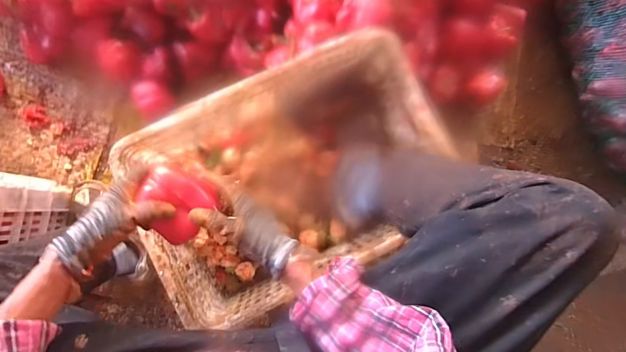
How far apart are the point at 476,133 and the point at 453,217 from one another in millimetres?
494

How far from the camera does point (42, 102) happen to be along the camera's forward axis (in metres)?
0.759

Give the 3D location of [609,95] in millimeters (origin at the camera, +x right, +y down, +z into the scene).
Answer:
(608, -164, 736)

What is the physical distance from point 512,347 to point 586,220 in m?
0.151

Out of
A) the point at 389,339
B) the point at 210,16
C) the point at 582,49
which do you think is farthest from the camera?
the point at 582,49

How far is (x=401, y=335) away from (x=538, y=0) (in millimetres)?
814

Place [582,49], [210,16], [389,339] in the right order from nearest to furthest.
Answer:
[389,339], [210,16], [582,49]

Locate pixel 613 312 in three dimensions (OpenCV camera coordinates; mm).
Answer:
(653, 296, 781)

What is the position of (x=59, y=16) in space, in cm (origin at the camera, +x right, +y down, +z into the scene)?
(-51.7, -32.6, 73.3)

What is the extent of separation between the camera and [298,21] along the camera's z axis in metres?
0.673

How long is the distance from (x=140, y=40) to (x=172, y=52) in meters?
0.108

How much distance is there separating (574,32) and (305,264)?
2.622ft

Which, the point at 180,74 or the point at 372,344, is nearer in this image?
the point at 372,344

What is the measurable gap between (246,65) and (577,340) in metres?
0.949

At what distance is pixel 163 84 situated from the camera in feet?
2.496

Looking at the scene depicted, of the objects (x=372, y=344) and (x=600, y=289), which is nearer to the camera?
(x=372, y=344)

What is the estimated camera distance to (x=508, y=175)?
1.499ft

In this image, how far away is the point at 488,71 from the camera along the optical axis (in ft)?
2.612

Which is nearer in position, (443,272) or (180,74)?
(443,272)

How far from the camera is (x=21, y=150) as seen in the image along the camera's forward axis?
0.746 meters

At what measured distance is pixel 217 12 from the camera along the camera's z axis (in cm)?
69.4

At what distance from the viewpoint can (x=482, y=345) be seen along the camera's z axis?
387 mm

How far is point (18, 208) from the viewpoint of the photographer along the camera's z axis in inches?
23.61
